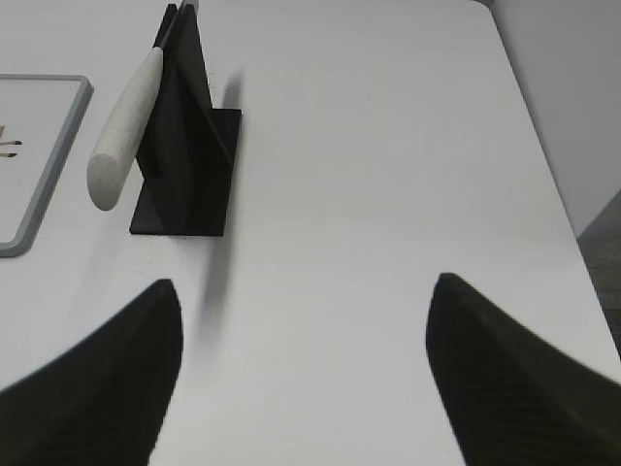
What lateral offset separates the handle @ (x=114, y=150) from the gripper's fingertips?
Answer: 4.1 inches left
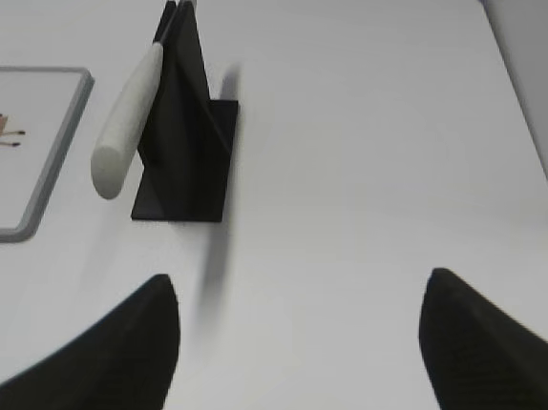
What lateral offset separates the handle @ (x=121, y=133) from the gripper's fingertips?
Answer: 4.0 inches left
